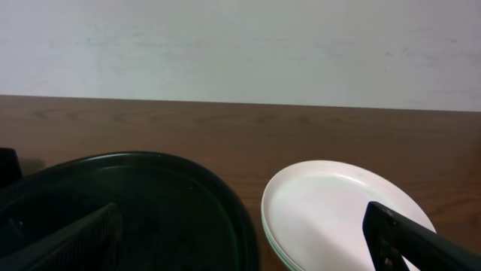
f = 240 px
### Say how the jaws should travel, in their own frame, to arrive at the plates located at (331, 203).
121 mm to the right; 144 mm down; 183 mm forward

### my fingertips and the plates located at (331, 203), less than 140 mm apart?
no

